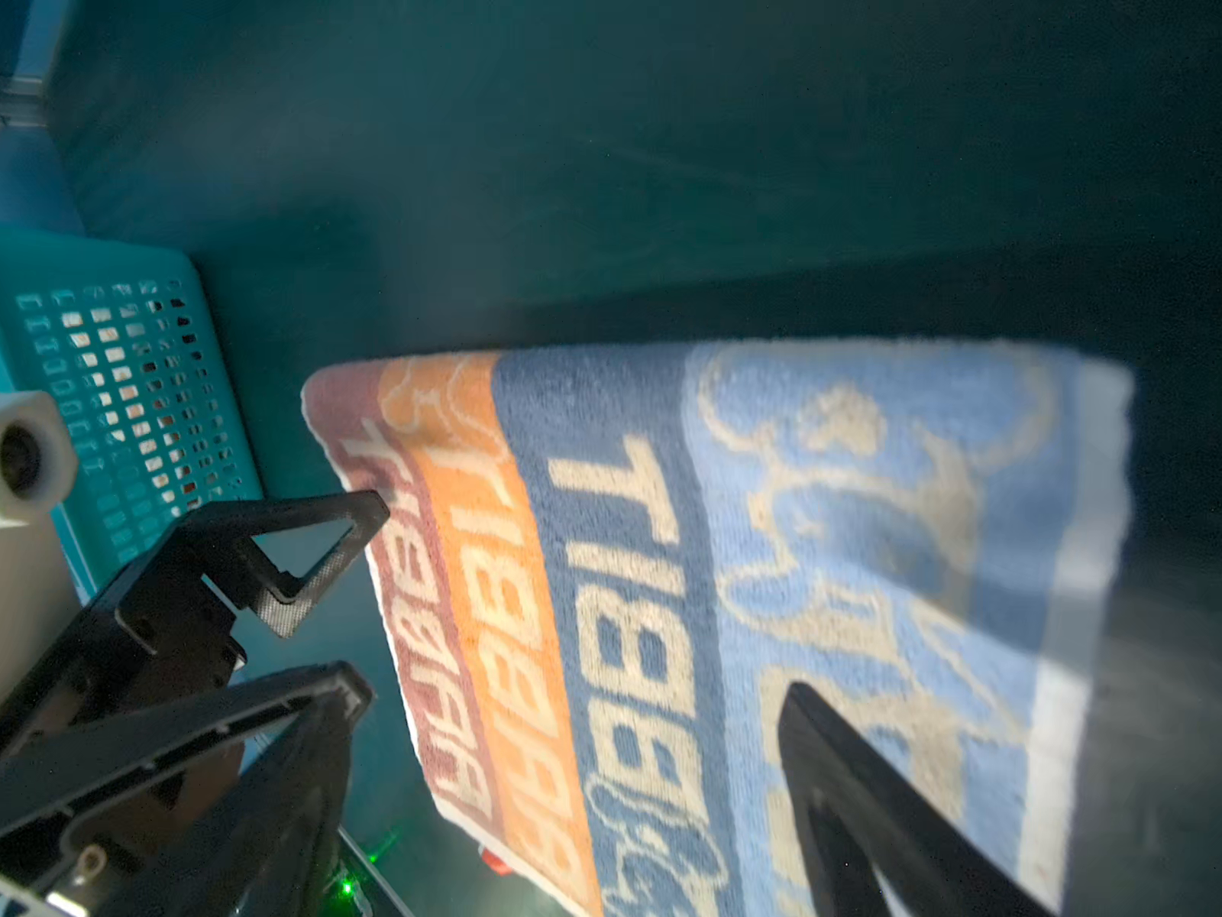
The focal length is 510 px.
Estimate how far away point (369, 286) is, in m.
0.211
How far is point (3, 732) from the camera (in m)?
0.142
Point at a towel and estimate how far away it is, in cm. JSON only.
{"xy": [683, 526], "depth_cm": 13.0}
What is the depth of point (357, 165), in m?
0.192
